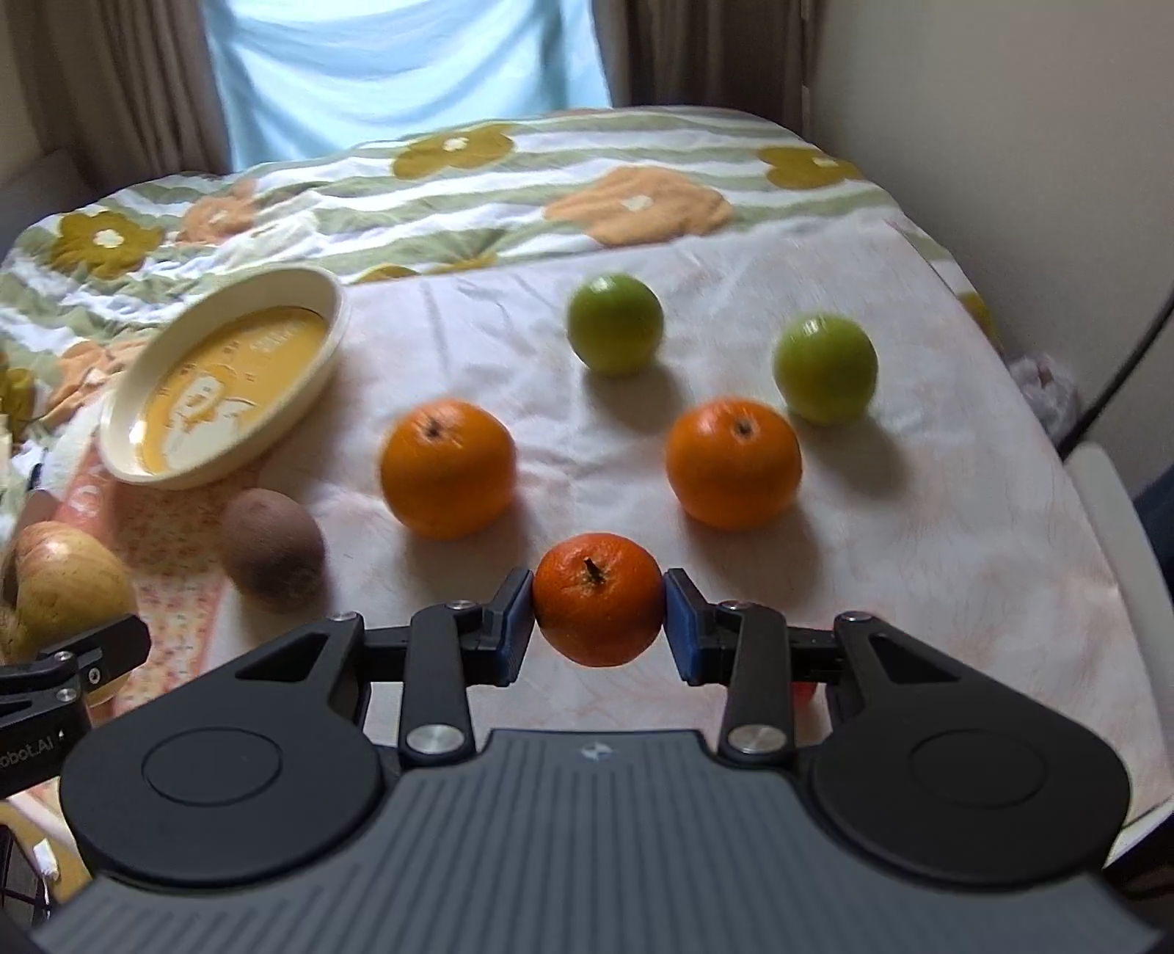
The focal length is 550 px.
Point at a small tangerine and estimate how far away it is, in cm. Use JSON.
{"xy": [599, 610], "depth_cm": 12.2}
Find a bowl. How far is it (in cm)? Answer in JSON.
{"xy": [221, 382], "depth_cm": 31.2}
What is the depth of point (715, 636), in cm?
9.8
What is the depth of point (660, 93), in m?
1.264
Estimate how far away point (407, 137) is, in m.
1.084
